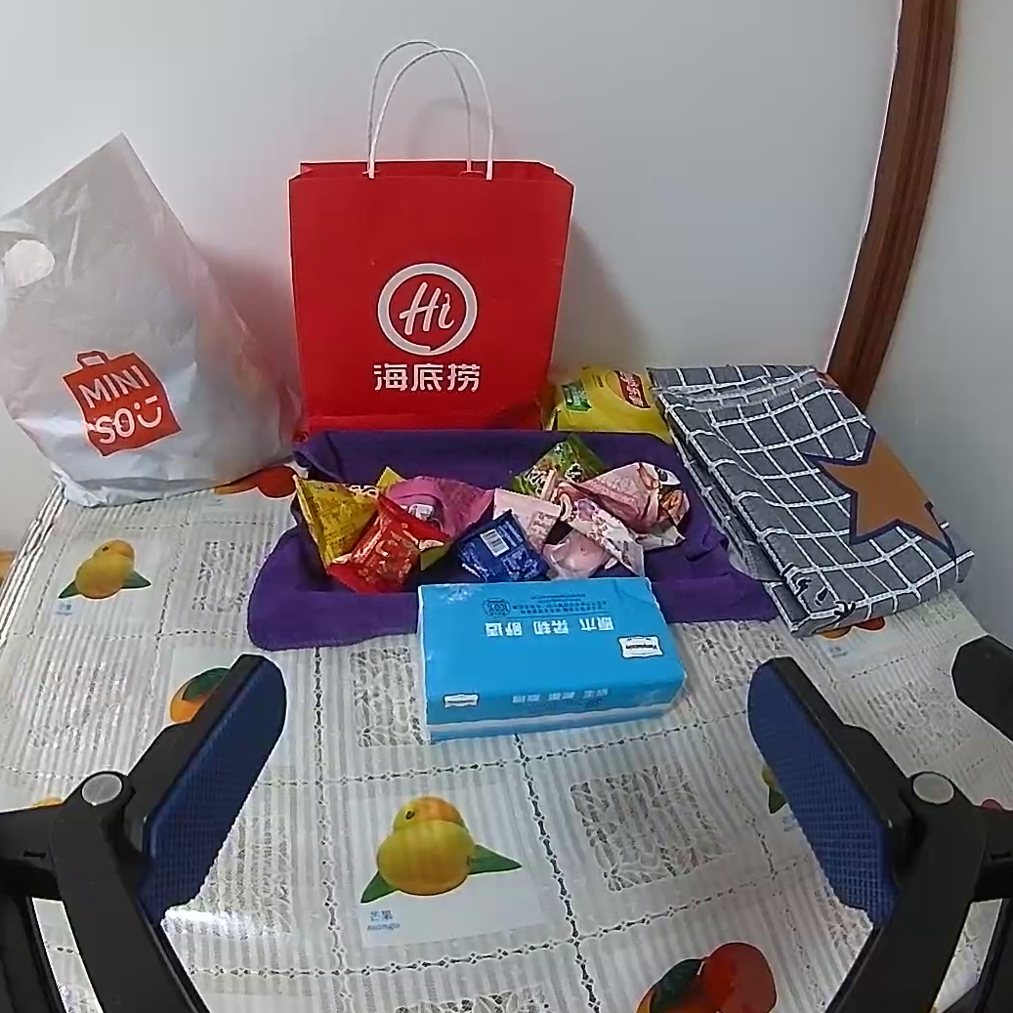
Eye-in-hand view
**Question:** I'm about to grab the blue tissue pack. How wide is it (centimeters)? Answer in JSON.
**Answer:** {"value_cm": 9.2}

**Question:** depth from camera for the purple cloth
Use centimeters. Answer in JSON.
**Answer:** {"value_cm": 38.1}

**Question:** Which one is more distant from the lens: the yellow packet @ (605, 397) or the red paper bag @ (426, 269)? Answer in JSON.
**Answer:** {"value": "yellow packet"}

